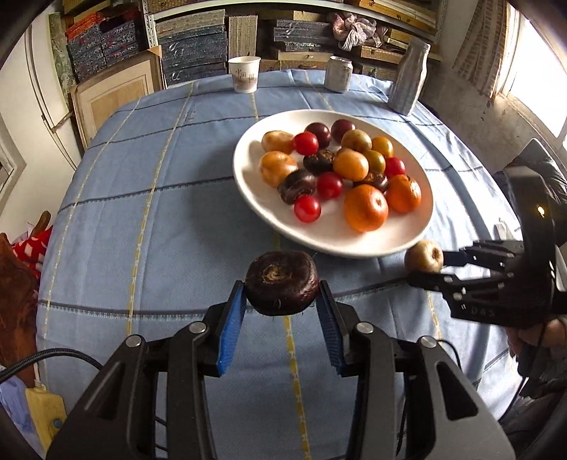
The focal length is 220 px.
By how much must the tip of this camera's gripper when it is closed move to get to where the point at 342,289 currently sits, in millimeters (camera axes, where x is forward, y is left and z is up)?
(67, -60, -19)

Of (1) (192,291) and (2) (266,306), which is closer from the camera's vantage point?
(2) (266,306)

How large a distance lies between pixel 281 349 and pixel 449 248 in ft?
0.80

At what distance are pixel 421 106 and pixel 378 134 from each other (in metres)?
0.35

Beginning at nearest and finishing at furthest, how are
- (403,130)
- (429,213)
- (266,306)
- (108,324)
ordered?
(266,306), (108,324), (429,213), (403,130)

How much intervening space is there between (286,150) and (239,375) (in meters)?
0.25

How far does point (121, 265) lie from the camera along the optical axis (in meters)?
0.20

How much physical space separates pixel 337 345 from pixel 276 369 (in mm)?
114

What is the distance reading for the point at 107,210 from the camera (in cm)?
23.3

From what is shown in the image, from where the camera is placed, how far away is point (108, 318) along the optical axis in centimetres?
16.4

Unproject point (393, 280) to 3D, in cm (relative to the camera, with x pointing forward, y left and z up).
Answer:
(20.2, -11.7, -4.9)

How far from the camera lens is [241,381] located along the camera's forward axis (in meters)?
0.15

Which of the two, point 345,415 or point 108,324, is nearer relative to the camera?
point 345,415

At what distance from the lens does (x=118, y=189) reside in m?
0.25

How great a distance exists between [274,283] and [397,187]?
19.2 centimetres

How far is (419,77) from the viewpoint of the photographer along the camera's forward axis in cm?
32.6

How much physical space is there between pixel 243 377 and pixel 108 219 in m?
0.25

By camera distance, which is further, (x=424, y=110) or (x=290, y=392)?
(x=424, y=110)

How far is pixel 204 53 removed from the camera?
2.865 ft

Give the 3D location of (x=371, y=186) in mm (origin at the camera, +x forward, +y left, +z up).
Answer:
(202, -91, 47)

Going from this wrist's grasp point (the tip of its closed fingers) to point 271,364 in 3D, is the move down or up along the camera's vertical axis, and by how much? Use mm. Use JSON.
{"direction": "down", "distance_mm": 76}

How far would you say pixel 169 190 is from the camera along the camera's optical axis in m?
0.26

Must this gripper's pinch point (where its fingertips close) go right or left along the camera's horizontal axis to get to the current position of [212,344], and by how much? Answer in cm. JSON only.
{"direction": "left", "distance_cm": 2.5}

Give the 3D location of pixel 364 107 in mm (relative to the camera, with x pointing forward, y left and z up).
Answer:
(412, -192, 288)

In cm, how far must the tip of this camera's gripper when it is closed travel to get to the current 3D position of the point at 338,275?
9.4

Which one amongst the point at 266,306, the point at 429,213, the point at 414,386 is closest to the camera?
the point at 414,386

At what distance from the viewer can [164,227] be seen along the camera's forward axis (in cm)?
22.6
